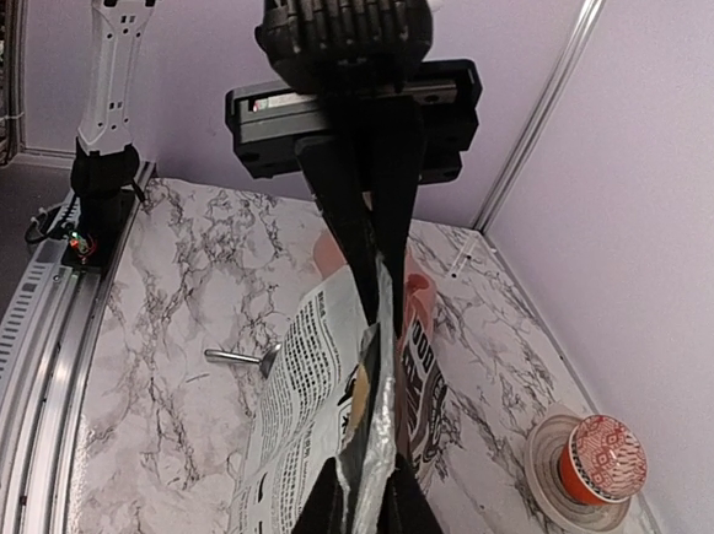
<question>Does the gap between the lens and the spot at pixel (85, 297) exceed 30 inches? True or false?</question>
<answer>false</answer>
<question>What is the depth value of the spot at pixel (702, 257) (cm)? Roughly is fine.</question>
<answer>About 48 centimetres from the camera.</answer>
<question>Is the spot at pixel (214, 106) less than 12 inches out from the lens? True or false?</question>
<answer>false</answer>
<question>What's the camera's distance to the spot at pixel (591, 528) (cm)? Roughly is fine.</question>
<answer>Somewhere near 40 centimetres.</answer>
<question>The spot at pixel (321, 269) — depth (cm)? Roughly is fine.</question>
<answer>Its depth is about 64 centimetres.</answer>
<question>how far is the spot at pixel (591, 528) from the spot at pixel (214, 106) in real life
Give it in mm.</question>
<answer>~872 millimetres</answer>
